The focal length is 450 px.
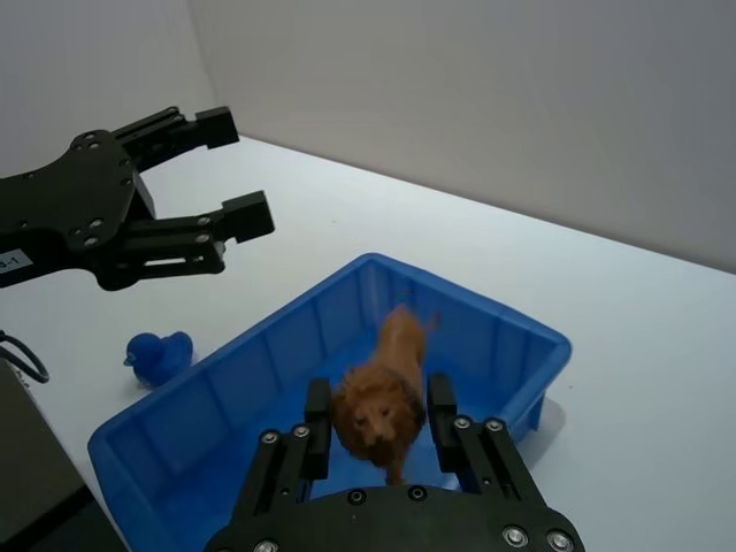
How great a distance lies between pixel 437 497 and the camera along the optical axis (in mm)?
109

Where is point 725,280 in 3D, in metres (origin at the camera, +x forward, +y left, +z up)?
(0.418, -0.335, -0.003)

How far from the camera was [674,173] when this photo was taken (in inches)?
16.76

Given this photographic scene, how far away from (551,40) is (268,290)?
0.377 meters

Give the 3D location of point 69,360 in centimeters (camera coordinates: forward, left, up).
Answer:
(41.2, 27.2, -7.7)

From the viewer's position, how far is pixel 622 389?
333 millimetres

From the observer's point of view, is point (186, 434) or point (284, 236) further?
point (284, 236)

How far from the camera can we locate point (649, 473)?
0.281m

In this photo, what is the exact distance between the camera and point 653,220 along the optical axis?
0.460 metres

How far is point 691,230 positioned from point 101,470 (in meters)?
0.524

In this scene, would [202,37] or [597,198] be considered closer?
[597,198]

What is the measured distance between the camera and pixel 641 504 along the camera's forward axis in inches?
10.53

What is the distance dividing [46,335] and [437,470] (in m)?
0.397

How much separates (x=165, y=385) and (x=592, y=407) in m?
0.291

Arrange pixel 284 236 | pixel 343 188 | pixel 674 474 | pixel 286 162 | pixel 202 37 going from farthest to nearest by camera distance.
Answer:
pixel 202 37, pixel 286 162, pixel 343 188, pixel 284 236, pixel 674 474

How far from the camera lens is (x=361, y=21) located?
1.885ft

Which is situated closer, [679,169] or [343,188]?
[679,169]

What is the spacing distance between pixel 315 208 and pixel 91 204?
42.2 cm

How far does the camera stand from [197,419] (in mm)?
296

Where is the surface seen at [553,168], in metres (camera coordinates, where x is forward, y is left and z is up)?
(0.503, -0.210, 0.121)

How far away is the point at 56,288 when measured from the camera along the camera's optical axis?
1.663 ft

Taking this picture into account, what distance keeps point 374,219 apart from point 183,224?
0.399 meters

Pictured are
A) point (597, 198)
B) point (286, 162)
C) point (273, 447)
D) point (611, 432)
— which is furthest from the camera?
point (286, 162)
